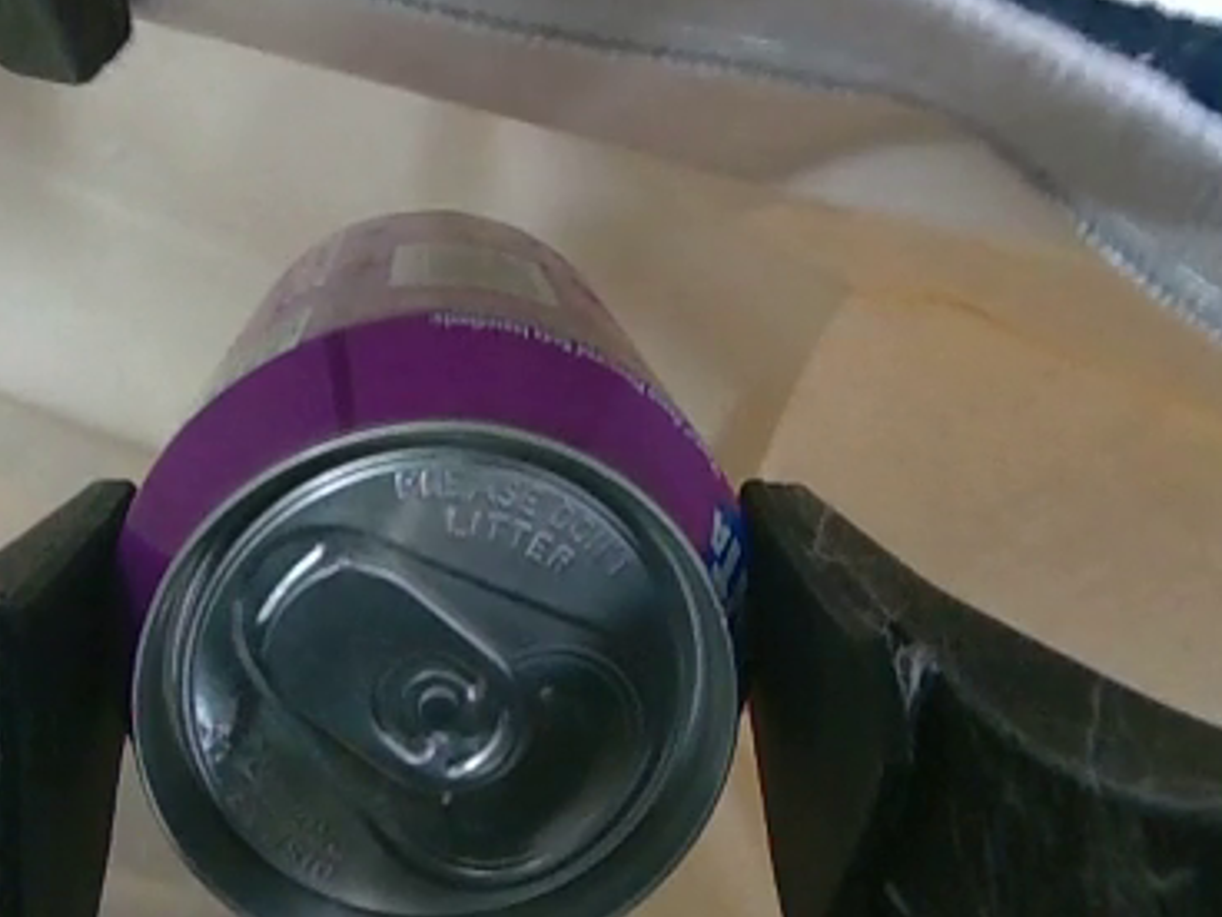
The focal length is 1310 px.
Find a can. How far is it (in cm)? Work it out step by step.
Location: (430, 556)
Endpoints: (127, 594), (738, 594)
Span in the image = 738 - 127 = 611 px
Real span ≈ 5.6 cm
Depth = focal length × real span / span in the image = 1310 × 5.6 / 611 = 12.0 cm
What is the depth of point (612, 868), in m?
0.122
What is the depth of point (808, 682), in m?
0.111
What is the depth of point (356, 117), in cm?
31.3
